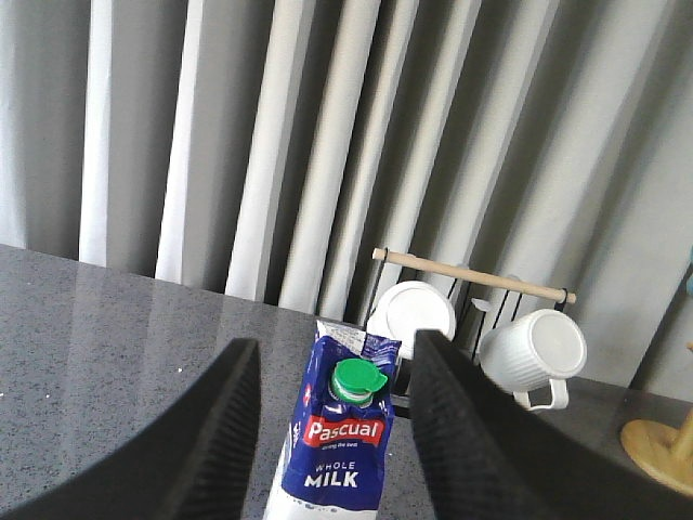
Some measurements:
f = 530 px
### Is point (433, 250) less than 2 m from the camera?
Yes.

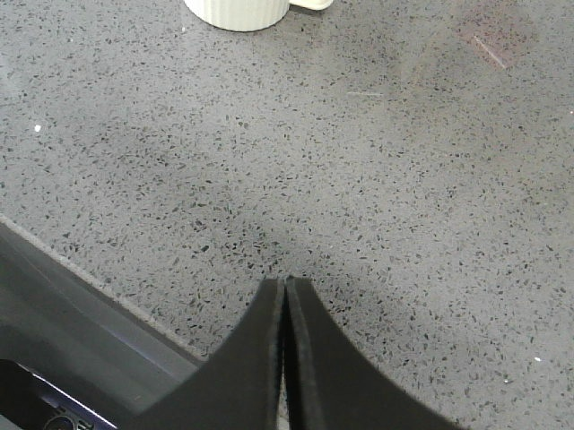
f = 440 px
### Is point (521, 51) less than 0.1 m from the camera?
No.

